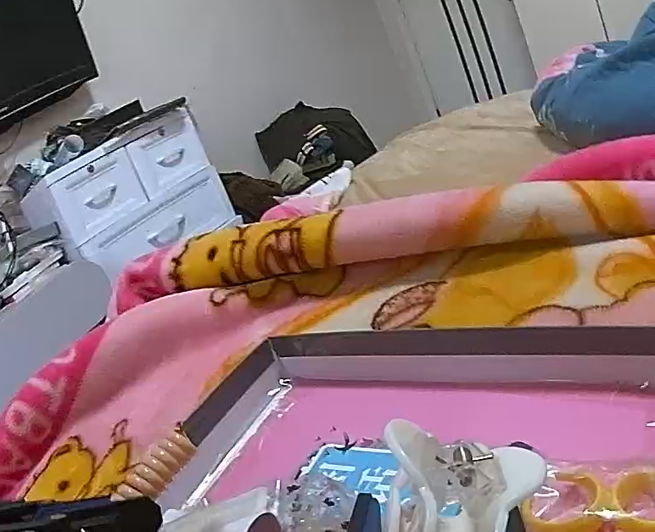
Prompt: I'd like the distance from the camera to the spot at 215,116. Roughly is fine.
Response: Estimated at 7 ft.

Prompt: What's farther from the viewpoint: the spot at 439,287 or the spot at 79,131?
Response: The farther one is the spot at 79,131.

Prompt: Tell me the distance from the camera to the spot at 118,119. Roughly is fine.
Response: I'd say 5 ft.

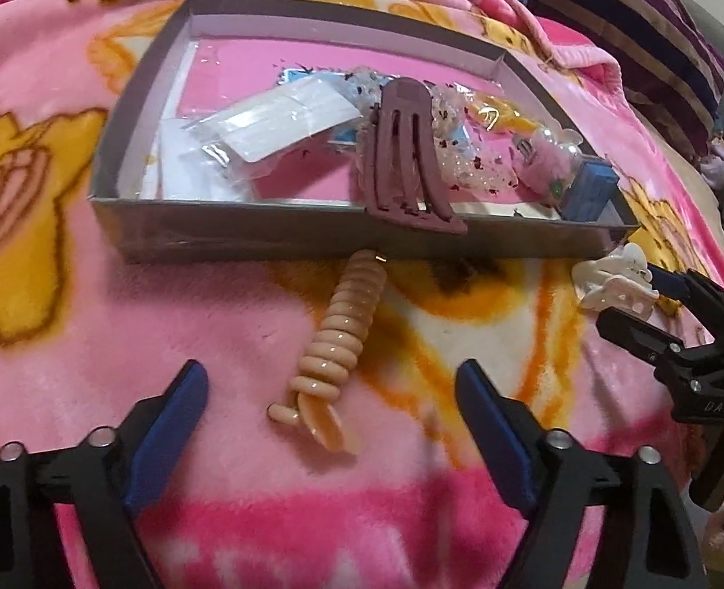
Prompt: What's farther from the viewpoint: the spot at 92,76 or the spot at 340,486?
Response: The farther one is the spot at 92,76.

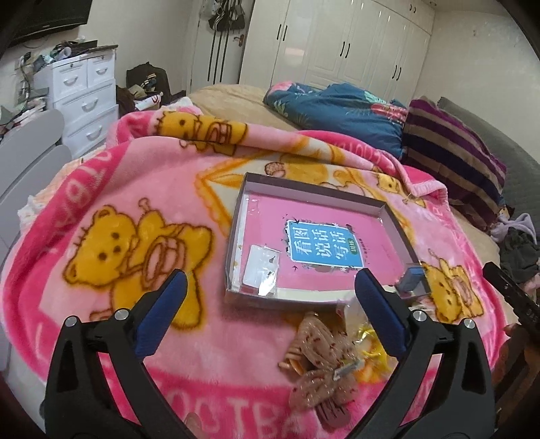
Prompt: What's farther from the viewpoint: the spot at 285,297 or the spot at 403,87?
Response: The farther one is the spot at 403,87.

